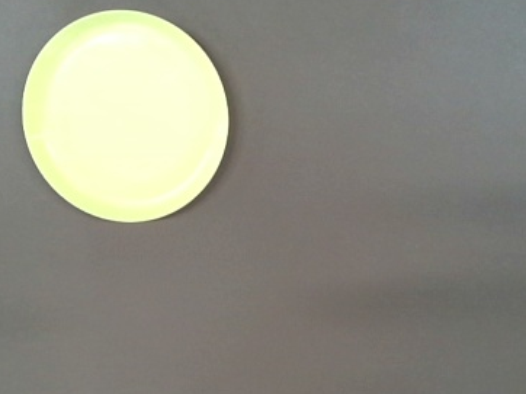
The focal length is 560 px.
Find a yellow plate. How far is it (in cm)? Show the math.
Position in the image: (125, 103)
Edge pixels: (124, 10), (124, 221)
Apparent size = 221 − 10 = 211 px
Actual size ≈ 18.6 cm
Depth = focal length × actual size / apparent size = 560 × 18.6 / 211 = 49.4 cm
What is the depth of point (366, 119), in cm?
51.4
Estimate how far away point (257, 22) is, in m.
0.492
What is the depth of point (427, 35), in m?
0.492
